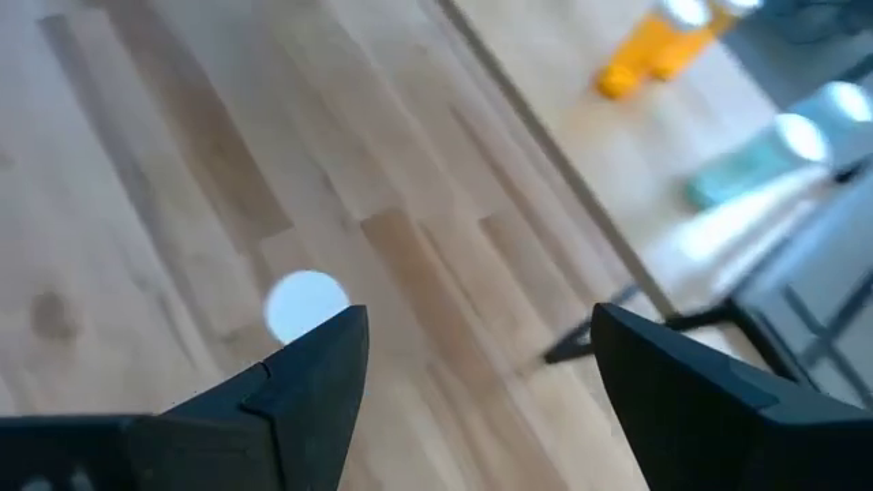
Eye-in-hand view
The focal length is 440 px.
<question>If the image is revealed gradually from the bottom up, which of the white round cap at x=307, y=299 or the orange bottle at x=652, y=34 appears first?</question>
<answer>the white round cap</answer>
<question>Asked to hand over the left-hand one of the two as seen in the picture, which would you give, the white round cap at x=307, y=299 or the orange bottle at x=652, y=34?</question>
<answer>the white round cap</answer>
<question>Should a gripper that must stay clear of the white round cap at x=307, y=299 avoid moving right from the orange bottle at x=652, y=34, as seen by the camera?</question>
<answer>no</answer>
